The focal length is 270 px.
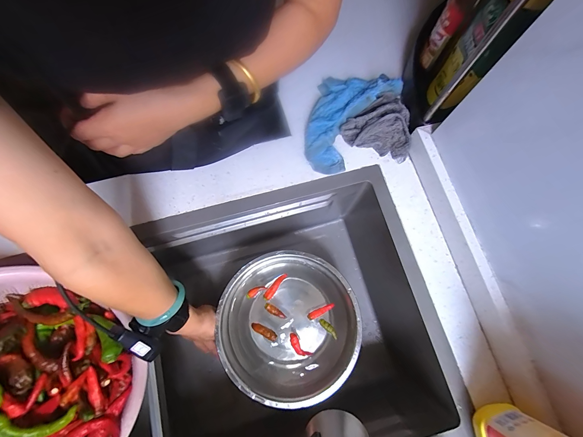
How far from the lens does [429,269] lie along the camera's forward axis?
39.8cm

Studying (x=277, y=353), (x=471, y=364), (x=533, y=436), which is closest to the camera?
(x=533, y=436)

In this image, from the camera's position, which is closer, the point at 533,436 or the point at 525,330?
the point at 533,436

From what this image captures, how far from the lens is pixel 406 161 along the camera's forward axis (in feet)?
1.469

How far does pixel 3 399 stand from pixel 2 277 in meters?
0.154

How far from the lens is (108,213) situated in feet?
0.864

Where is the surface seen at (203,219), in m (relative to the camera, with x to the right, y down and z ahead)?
(-0.139, 0.002, 0.423)

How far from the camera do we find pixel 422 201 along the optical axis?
1.401ft

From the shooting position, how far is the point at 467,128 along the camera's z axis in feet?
1.426

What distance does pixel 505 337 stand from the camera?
35.0cm

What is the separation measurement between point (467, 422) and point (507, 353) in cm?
10.4

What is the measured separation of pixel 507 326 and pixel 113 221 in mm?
482

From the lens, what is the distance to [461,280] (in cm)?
39.4

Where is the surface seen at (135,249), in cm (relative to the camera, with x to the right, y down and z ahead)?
(-17.5, 3.5, 30.0)

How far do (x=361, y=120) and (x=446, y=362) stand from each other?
1.239 ft

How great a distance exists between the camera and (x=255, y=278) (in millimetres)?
550

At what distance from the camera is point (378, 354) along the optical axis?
545 mm

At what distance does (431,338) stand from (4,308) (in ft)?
2.093

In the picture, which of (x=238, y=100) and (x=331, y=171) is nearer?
(x=238, y=100)

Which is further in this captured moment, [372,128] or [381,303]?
[381,303]

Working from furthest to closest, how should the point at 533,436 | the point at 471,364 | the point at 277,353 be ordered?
1. the point at 277,353
2. the point at 471,364
3. the point at 533,436

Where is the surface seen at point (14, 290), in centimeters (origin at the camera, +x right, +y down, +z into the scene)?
(-41.4, 10.7, 40.0)

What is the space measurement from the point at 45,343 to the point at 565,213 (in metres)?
0.713
